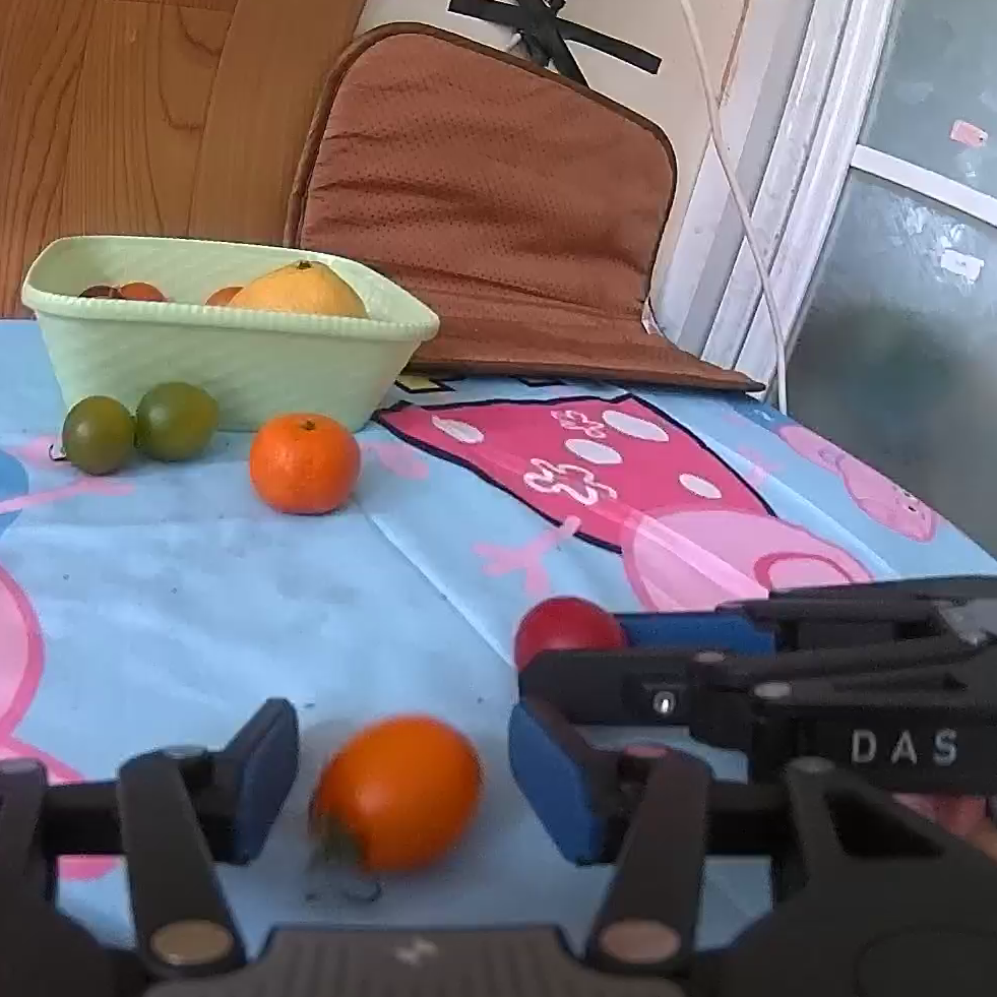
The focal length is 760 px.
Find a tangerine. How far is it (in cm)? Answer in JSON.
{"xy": [304, 462], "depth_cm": 24.8}
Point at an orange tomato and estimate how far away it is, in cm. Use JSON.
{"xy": [397, 791], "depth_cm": 14.0}
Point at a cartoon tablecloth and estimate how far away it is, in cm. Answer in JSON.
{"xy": [213, 572], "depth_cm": 22.1}
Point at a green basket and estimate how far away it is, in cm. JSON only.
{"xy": [235, 359], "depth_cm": 28.1}
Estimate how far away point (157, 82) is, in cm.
40.1
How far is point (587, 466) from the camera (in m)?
0.357
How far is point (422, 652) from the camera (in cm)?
21.3
